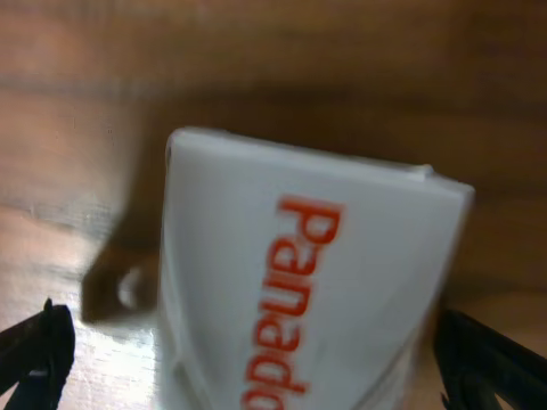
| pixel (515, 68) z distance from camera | 8cm |
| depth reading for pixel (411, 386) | 10cm |
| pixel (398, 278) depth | 7cm |
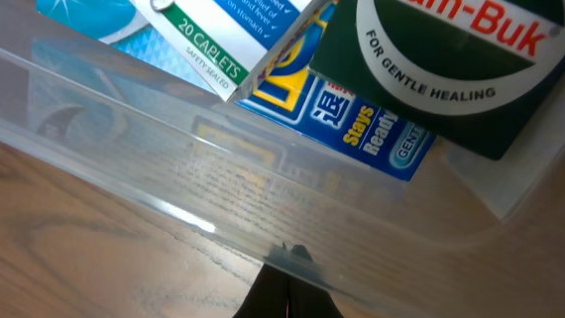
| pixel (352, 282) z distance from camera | 18cm |
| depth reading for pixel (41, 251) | 22cm |
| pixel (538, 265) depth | 16cm |
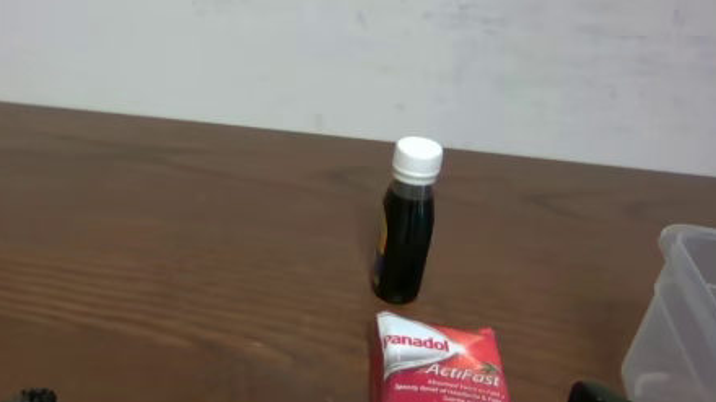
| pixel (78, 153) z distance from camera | 52cm |
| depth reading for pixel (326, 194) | 50cm |
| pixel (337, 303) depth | 37cm |
